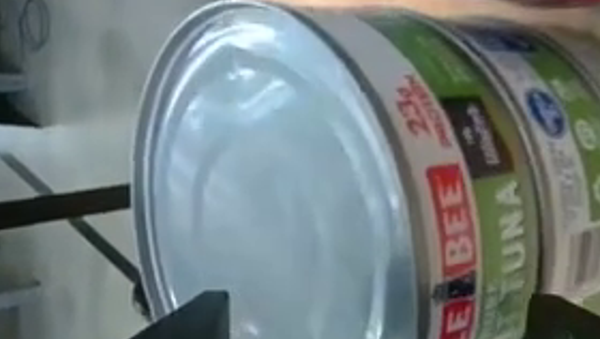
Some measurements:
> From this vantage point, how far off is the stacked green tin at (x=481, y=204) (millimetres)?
Approximately 102 millimetres
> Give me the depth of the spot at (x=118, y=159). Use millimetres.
Approximately 2308 millimetres
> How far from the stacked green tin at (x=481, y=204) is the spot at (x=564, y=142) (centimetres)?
Approximately 3 centimetres
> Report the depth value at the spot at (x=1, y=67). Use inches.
Approximately 117 inches
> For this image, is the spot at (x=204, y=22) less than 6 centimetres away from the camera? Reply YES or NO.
NO
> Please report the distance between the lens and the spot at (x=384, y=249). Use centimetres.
Approximately 10 centimetres
